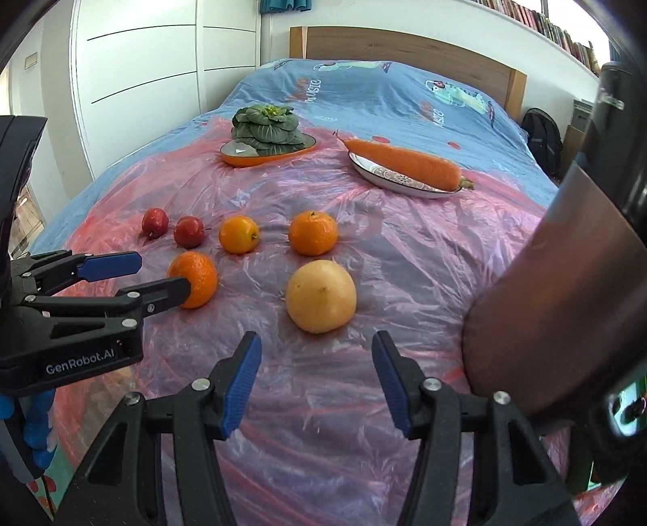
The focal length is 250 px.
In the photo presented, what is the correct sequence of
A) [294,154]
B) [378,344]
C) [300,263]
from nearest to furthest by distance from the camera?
[378,344]
[300,263]
[294,154]

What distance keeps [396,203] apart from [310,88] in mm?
911

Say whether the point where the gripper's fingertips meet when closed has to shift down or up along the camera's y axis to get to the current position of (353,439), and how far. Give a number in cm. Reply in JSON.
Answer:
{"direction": "down", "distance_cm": 6.0}

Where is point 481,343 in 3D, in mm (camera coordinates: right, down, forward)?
(122, 53, 148)

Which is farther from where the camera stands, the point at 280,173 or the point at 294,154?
the point at 294,154

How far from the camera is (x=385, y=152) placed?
1.095 ft

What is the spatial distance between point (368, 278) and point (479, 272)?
0.121 meters

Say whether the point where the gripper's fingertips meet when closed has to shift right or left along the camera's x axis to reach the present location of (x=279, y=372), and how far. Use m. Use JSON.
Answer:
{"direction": "left", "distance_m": 0.024}

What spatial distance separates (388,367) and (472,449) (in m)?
0.105

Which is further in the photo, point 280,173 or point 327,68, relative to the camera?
point 327,68

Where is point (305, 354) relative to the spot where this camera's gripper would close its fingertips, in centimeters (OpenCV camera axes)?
(-0.8, 1.9, 3.1)

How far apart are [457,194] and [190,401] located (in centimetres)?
37.6

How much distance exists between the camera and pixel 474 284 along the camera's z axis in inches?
8.09

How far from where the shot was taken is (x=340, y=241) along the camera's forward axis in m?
0.230

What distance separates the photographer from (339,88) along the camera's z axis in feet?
2.684

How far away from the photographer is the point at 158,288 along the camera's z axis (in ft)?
0.411

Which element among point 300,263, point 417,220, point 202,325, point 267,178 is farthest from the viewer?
point 267,178

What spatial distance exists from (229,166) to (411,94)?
860 mm

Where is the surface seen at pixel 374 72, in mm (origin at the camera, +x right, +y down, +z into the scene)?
(249, -847, 785)

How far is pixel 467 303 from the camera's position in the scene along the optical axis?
0.639ft

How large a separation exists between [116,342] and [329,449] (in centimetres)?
12.2

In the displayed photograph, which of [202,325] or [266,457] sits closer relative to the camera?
[266,457]

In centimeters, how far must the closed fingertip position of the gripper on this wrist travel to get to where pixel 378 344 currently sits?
3.6

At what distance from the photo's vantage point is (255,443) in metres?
0.117

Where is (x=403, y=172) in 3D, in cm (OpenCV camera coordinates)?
(12.9, -14.6, 33.1)

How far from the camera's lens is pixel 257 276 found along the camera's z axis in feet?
0.673

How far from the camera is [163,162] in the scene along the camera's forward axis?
1.252 ft
